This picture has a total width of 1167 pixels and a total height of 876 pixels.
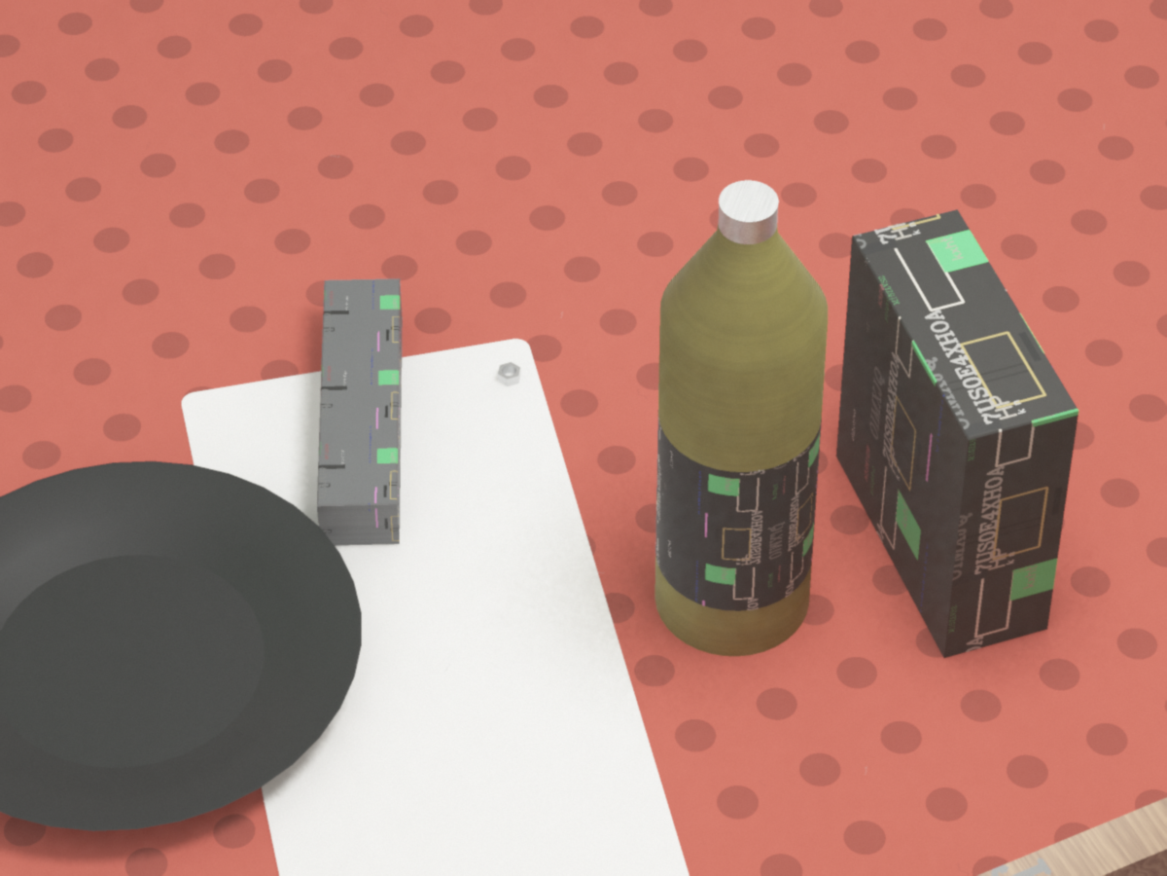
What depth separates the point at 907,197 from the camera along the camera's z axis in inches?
89.13

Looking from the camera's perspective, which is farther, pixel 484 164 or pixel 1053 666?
pixel 484 164

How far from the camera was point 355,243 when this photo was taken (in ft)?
7.34

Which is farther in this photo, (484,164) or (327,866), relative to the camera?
(484,164)

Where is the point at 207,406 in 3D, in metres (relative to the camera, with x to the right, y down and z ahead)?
(-0.224, -0.019, 2.144)

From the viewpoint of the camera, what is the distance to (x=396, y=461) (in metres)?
2.06

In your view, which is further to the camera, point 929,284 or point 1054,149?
point 1054,149

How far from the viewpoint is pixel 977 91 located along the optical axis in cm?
233.0

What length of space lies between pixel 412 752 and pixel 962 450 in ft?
1.13

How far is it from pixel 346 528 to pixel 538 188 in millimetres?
317

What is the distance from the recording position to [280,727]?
1964 millimetres

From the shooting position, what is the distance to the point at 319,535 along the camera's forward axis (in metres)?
2.04

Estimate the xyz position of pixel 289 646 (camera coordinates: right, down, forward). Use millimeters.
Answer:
(-165, 117, 2008)

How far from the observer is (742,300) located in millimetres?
1830

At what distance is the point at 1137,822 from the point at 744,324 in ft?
1.82

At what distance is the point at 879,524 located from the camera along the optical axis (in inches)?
81.30

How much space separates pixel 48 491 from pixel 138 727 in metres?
0.17

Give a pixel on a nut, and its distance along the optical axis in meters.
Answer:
(512,370), 2.159 meters
